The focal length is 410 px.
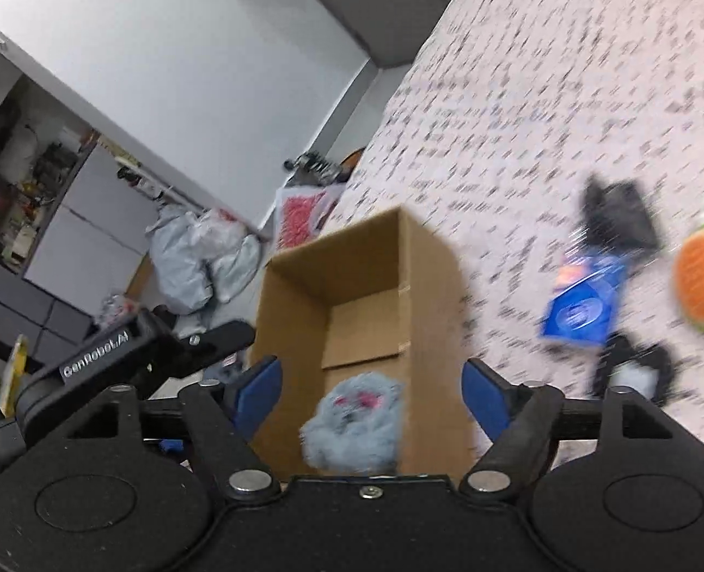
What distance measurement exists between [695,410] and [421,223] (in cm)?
22.8

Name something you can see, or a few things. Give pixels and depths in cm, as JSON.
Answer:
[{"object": "blue packet", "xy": [586, 305], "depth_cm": 23.2}]

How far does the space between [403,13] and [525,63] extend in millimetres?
1146

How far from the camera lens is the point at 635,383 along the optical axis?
0.185 metres

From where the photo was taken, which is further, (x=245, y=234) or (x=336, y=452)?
(x=245, y=234)

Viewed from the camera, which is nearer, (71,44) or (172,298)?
(71,44)

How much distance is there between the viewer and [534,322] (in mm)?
279

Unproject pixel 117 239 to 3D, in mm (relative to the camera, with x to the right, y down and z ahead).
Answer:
(-1380, -257, 2092)

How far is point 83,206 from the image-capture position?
191.0cm

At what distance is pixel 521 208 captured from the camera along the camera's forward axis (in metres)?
0.324

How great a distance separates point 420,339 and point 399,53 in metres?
1.583

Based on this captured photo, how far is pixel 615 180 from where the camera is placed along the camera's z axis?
10.44 inches

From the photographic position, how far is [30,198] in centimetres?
192.1

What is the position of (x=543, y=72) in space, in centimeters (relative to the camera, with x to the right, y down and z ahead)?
(20.6, -23.0, 36.0)

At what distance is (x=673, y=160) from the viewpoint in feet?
0.760

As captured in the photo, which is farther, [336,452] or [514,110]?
[514,110]

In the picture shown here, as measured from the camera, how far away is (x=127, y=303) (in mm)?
2037

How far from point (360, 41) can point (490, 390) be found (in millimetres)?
1753
